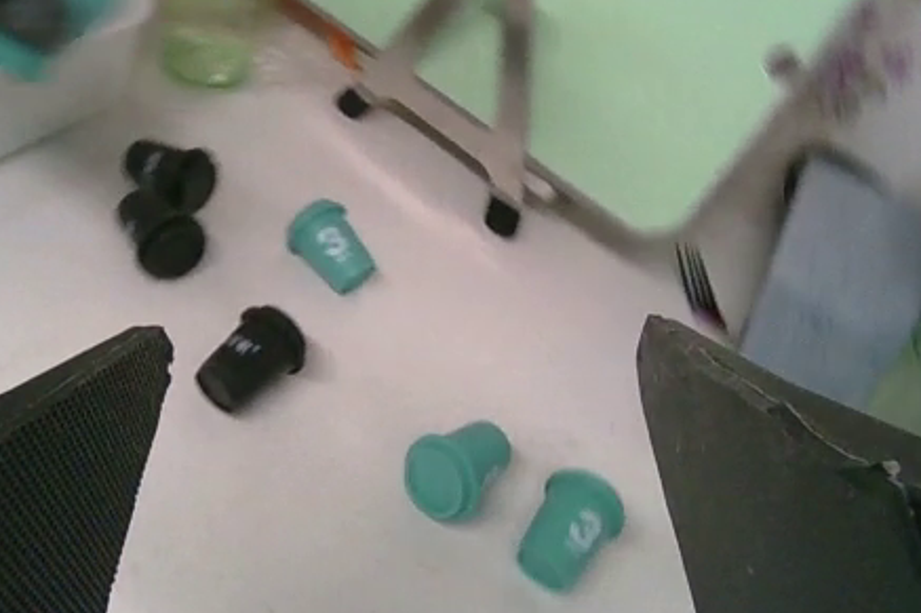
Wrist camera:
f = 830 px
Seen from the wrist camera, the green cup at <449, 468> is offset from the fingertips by one inch to the right.
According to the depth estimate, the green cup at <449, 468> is thirteen inches from the camera.
